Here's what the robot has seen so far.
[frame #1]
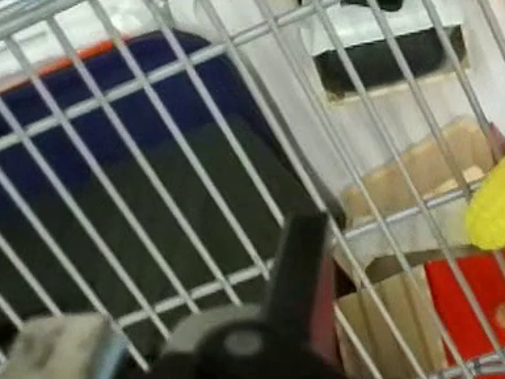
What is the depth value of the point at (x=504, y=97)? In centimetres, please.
81.8

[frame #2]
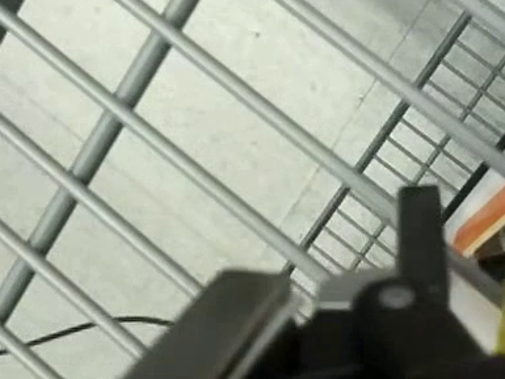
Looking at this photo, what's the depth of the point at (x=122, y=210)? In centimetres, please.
103.8

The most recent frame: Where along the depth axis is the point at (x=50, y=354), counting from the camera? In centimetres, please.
110.7

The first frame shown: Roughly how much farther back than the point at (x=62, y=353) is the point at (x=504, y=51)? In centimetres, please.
65.9

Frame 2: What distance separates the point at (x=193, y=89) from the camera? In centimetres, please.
97.9

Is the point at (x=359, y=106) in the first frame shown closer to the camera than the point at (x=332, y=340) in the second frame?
No.

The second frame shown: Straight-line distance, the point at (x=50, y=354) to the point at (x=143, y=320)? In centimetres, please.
12.6

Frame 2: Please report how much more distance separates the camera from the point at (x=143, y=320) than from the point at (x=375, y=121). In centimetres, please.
13.9

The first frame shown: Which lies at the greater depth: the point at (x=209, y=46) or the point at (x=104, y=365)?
point at (x=209, y=46)

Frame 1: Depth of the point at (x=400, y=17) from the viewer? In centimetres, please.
75.0

